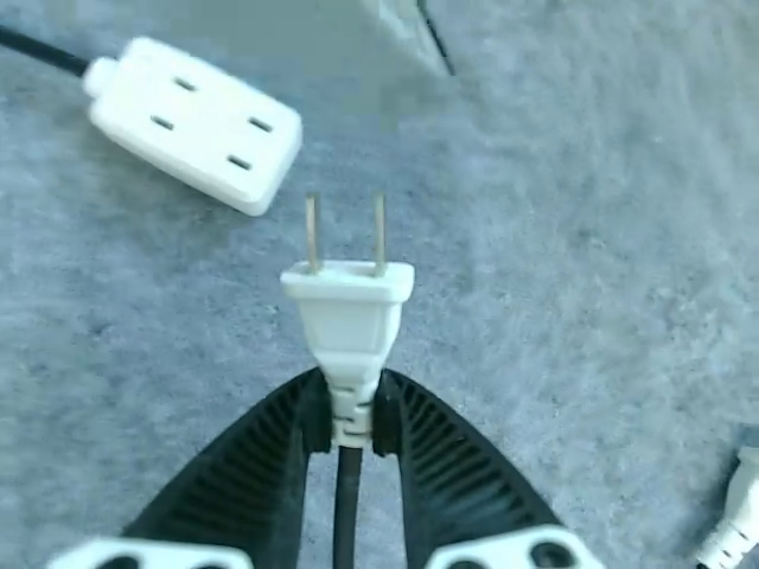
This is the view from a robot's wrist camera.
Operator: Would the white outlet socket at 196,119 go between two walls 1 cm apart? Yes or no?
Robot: No
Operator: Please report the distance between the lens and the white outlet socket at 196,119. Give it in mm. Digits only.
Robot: 140
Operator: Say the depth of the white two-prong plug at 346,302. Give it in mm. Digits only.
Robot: 110
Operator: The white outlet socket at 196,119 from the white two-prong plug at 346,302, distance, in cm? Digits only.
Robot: 6.9
